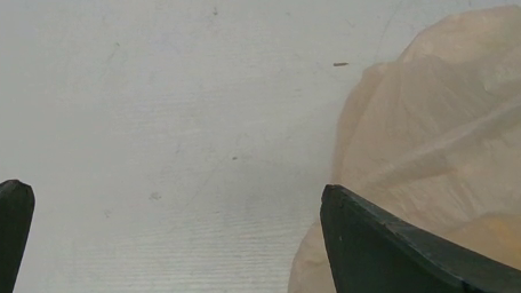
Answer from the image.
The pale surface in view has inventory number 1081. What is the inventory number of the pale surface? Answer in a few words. Inventory number 1081
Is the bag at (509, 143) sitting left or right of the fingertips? right
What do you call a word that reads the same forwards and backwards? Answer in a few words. A palindrome
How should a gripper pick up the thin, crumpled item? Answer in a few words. Pinch a loose fold gently.
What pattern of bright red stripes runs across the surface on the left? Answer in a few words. No red stripes; it's plain whitish-grey.
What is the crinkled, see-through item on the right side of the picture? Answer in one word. Bag
